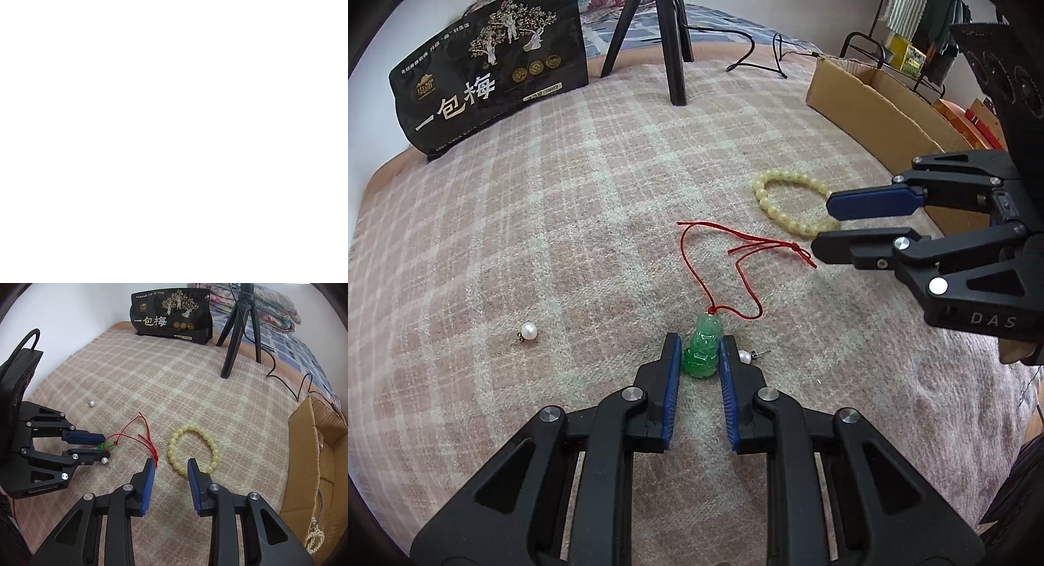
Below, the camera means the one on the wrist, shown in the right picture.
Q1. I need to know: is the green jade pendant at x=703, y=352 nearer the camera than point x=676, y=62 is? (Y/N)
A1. Y.

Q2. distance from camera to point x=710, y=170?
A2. Depth: 16.8 centimetres.

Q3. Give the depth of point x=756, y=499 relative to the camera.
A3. Somewhere near 8.7 centimetres.

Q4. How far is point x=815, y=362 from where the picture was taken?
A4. 11.7 centimetres.

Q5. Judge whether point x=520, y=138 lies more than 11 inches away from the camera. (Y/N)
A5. N.

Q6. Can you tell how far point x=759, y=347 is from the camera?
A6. Looks like 11.9 centimetres.

